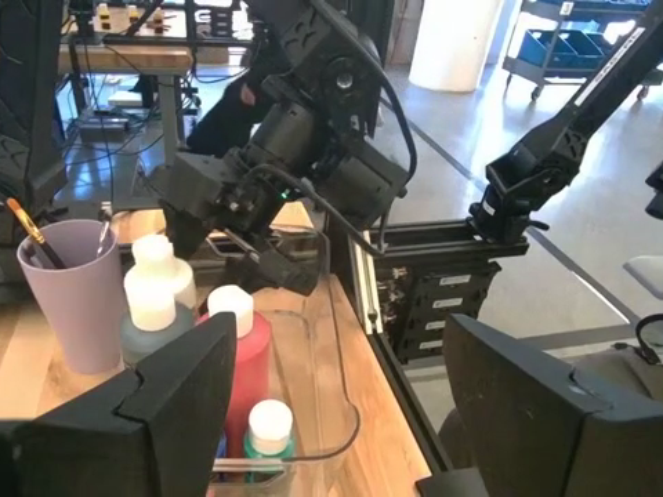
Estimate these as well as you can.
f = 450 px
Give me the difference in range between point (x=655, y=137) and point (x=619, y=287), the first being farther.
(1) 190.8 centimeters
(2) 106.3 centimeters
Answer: 1
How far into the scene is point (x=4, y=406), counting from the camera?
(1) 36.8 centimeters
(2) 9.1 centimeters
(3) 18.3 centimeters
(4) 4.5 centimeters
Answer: 1
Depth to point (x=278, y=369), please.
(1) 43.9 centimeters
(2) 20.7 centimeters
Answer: 1
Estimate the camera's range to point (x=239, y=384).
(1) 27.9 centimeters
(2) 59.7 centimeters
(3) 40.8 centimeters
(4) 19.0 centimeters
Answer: 1
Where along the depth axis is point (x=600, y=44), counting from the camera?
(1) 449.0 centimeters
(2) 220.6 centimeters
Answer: 1
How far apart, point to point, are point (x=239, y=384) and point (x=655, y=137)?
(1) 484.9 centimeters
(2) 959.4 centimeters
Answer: 1
